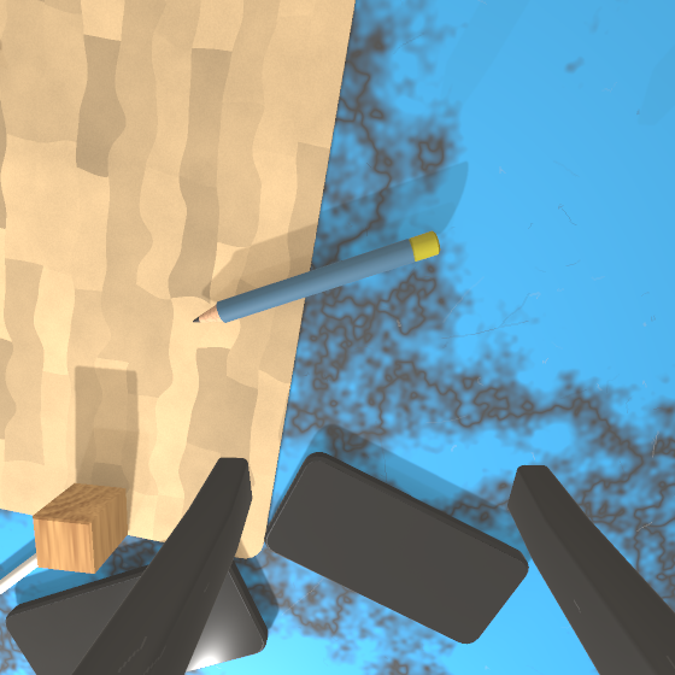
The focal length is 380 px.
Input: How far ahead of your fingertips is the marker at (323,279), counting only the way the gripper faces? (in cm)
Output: 10 cm.
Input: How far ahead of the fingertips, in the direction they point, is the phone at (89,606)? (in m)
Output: 0.06 m.
